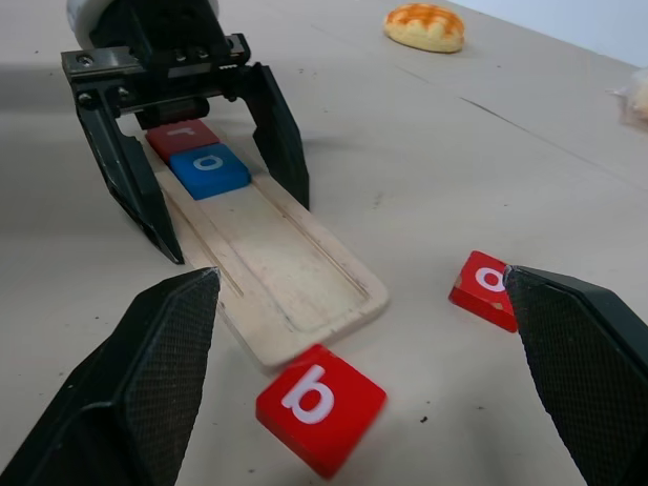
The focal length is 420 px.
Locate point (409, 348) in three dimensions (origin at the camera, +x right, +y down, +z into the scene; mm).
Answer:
(31, 38, 150)

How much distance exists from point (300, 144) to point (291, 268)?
0.219 feet

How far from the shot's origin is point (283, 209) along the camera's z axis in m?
0.20

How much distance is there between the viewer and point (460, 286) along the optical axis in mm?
167

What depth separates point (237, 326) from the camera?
148mm

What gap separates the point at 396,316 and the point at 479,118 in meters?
0.21

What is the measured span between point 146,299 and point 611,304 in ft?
0.27

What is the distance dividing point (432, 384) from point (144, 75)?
0.16 metres

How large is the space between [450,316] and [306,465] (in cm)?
8.0

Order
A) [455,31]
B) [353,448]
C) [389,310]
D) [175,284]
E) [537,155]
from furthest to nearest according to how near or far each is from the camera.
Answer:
[455,31], [537,155], [389,310], [353,448], [175,284]

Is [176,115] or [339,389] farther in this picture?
[176,115]

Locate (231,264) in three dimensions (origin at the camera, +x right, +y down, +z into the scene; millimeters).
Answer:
(-37, 9, 169)

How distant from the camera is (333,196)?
0.709 ft

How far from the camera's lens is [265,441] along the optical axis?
120 millimetres

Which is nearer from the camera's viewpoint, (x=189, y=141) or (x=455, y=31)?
(x=189, y=141)

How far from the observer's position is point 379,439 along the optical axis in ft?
0.40

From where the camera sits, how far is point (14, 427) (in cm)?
11.7

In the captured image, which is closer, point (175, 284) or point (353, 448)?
point (175, 284)

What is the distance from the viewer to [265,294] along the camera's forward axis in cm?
16.0

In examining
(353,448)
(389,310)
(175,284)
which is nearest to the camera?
(175,284)

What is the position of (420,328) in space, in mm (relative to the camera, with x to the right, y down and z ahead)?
(37, 32, 158)

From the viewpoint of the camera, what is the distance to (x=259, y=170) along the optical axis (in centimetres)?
21.9

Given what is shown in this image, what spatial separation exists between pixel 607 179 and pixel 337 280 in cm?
20.1
